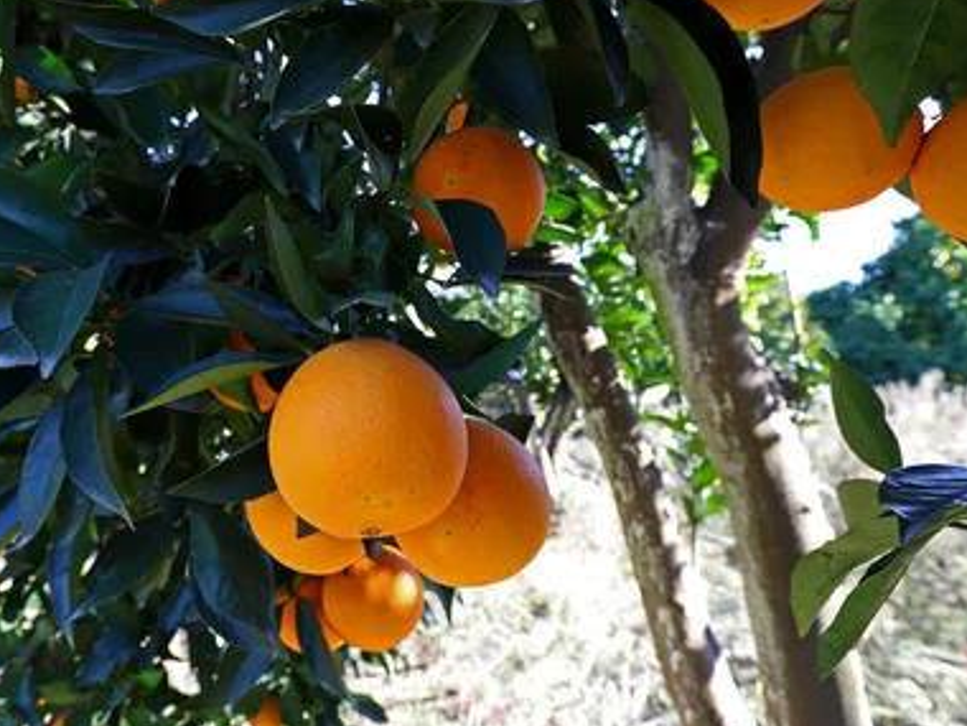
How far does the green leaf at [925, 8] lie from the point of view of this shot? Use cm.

approx. 40.3 cm

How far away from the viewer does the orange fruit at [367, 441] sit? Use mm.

approx. 410 mm

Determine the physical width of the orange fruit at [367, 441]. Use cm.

approx. 8.1 cm

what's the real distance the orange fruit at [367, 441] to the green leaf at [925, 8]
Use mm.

approx. 273 mm

